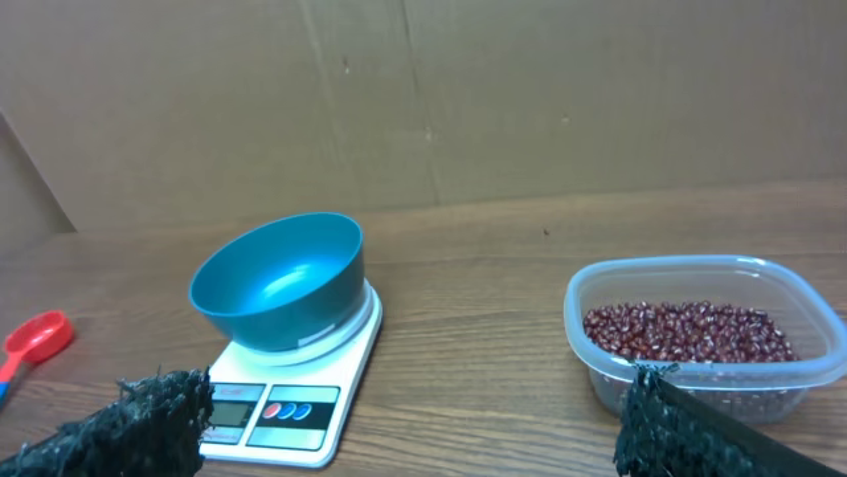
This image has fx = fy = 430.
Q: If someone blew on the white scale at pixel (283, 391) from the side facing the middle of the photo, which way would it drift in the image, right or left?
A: left
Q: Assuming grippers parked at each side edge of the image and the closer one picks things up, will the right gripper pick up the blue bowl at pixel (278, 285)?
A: no
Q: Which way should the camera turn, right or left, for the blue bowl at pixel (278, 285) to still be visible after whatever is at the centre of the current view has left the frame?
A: left
